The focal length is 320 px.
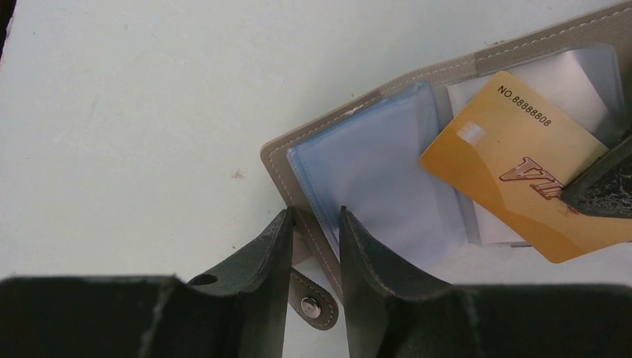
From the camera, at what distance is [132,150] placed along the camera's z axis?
0.125 meters

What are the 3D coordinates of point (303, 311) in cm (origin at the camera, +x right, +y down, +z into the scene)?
(-0.8, 7.0, 17.0)

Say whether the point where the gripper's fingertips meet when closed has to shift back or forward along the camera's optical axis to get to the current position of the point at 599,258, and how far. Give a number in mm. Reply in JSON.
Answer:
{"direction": "forward", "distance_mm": 75}

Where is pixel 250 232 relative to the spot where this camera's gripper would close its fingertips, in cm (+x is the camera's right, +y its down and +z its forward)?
(-3.1, 0.8, 0.1)

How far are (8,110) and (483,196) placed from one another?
0.614 ft

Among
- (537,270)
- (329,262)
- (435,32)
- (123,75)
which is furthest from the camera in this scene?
(537,270)

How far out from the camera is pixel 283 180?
0.142m

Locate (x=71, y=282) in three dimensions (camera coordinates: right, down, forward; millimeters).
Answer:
(-26, 11, 33)

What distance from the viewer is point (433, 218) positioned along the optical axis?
160 mm

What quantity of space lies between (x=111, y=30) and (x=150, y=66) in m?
0.016

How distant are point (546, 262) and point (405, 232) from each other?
0.125 metres

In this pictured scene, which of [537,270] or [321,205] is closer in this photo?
[321,205]

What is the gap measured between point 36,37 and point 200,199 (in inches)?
3.06

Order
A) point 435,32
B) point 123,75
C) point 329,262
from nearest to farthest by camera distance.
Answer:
point 123,75, point 435,32, point 329,262

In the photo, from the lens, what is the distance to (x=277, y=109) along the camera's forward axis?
0.133m

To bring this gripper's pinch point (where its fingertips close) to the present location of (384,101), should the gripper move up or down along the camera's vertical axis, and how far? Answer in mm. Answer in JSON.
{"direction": "up", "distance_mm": 50}

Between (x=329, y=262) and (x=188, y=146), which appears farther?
(x=329, y=262)

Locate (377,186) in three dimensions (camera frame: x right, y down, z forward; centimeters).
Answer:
(2.6, 0.3, 14.5)

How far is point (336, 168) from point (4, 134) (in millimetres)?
122

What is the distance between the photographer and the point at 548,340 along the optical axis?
30mm

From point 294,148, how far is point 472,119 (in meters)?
0.073

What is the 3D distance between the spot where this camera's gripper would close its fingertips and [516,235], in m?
0.096

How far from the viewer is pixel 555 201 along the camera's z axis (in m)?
0.133

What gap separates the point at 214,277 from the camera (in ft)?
0.241

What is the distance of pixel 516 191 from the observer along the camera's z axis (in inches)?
5.36

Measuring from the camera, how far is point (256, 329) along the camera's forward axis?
2.35 inches
